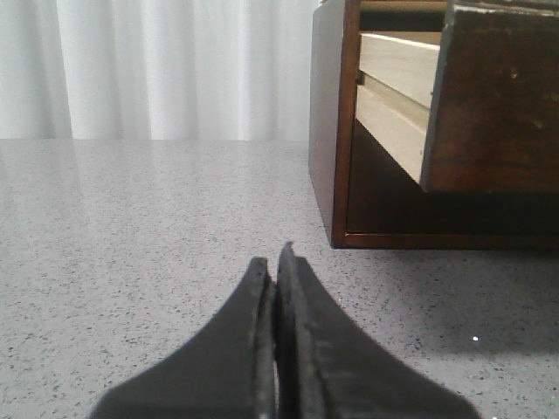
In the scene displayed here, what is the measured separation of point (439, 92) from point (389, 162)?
6.77 inches

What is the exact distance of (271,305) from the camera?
0.103 meters

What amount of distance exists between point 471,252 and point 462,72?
23.9 cm

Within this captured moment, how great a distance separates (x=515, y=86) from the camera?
0.175 m

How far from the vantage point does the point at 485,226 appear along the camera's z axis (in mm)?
367

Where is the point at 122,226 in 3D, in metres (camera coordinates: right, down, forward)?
(-0.153, 0.035, 0.417)

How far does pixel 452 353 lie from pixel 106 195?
1.334 ft

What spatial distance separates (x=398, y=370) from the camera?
61 mm

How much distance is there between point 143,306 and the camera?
290mm

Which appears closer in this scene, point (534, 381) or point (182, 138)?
point (534, 381)

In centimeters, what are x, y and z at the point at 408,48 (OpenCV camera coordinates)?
(6.6, -7.3, 22.1)

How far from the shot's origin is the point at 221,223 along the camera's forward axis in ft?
1.389

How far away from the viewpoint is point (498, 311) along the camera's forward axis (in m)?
0.289

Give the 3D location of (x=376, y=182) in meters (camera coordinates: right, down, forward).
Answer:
(0.079, -0.007, 0.353)

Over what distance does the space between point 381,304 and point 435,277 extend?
6.1 cm

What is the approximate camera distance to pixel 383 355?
0.066 metres

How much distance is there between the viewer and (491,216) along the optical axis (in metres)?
0.364

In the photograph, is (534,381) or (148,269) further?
(148,269)

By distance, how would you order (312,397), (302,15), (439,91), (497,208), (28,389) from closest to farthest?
(312,397) → (439,91) → (28,389) → (497,208) → (302,15)

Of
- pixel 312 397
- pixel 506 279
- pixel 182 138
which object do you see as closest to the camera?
pixel 312 397

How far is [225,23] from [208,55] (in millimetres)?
60

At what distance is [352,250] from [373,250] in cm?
1.8

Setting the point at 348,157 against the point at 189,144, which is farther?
the point at 189,144
